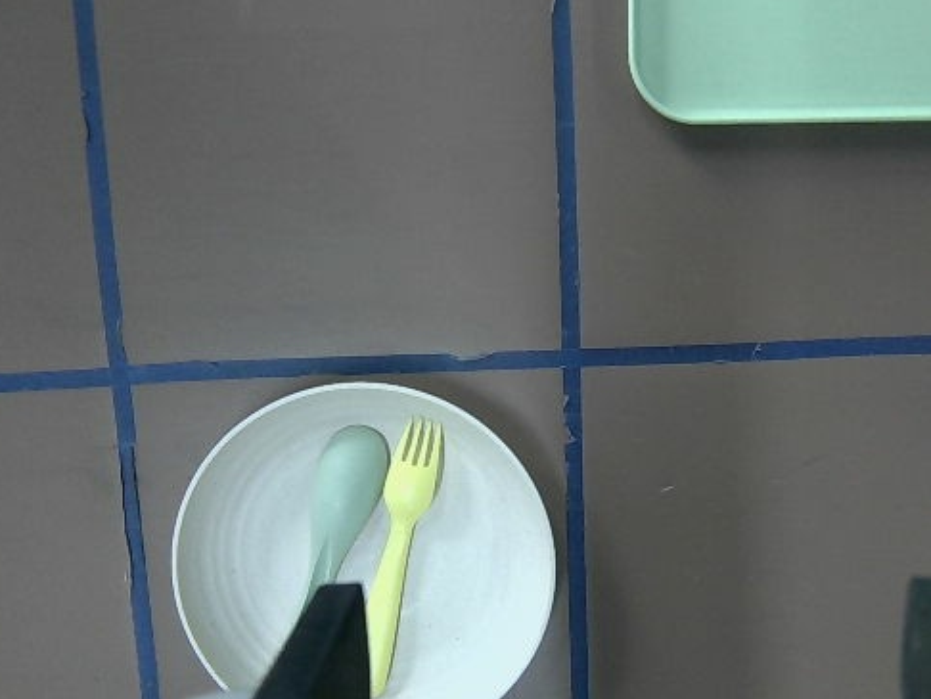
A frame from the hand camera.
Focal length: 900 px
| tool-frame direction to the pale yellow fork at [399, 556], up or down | down |
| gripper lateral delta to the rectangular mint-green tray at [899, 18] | 14.7 cm right |
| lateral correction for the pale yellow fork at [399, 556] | 10.7 cm left |
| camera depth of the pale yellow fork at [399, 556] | 47.0 cm |
